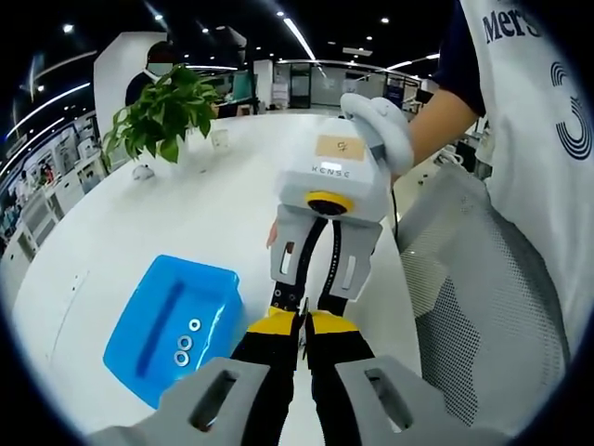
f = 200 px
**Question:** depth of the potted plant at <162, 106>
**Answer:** 32 cm.

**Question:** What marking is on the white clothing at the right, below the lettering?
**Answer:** A dark figure made of curved, parallel stripes

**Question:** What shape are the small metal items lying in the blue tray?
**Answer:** They are round rings with a hole in the middle.

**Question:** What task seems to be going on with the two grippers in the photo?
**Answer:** The two grippers seem to be handling or passing a small, thin object between their tips.

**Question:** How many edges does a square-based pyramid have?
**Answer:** Eight edges

